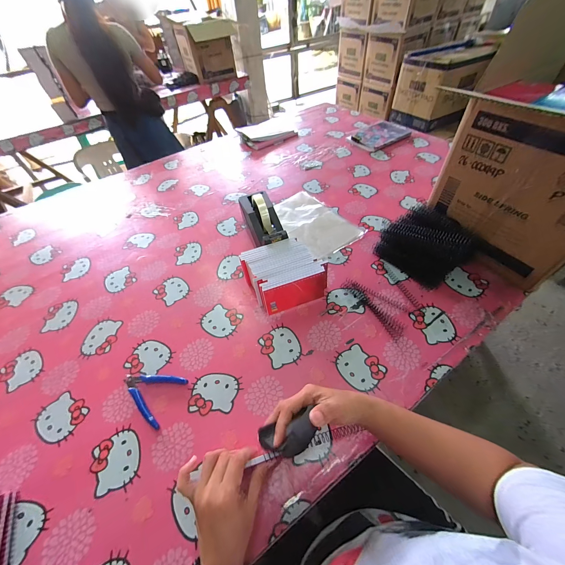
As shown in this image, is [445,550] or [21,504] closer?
[445,550]

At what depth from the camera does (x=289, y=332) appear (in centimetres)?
51.3

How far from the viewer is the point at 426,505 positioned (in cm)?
42.9

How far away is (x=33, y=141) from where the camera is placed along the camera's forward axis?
147.9 centimetres

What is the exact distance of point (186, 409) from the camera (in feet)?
1.431

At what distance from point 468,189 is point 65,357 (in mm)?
910

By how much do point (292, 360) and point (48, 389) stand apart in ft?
1.533

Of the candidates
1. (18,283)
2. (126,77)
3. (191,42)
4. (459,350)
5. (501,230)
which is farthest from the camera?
(191,42)

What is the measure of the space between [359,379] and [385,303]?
17.7cm

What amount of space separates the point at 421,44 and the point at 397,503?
248.6 cm

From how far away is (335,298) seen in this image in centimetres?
55.5

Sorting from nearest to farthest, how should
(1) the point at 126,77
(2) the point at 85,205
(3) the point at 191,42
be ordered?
(2) the point at 85,205 < (1) the point at 126,77 < (3) the point at 191,42

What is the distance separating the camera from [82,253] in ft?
2.339

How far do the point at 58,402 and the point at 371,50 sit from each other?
259.8cm

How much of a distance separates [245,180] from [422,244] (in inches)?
24.43

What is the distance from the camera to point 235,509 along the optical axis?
10.79 inches

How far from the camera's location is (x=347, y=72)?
6.767 feet

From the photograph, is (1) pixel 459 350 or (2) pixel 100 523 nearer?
(2) pixel 100 523

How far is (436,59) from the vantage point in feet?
4.853

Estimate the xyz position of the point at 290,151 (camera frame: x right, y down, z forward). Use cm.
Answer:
(3.2, -52.2, 100.0)

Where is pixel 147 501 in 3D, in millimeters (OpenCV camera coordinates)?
(-197, 318, 363)

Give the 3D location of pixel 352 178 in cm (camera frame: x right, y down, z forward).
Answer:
(23.7, -35.0, 85.1)

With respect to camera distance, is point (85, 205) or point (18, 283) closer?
point (18, 283)
